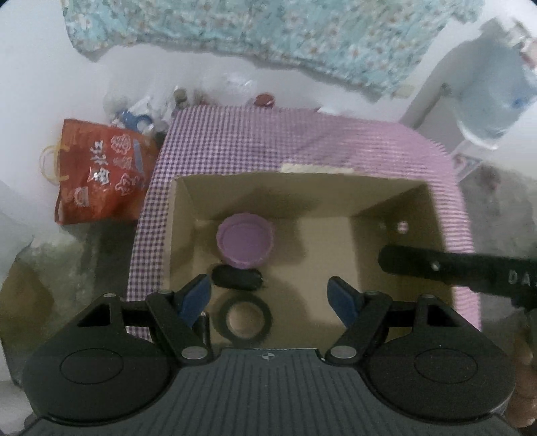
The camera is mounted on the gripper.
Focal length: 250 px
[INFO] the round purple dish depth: 31.0 centimeters.
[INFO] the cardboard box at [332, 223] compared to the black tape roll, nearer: The black tape roll.
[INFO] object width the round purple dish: 6.9 centimeters.
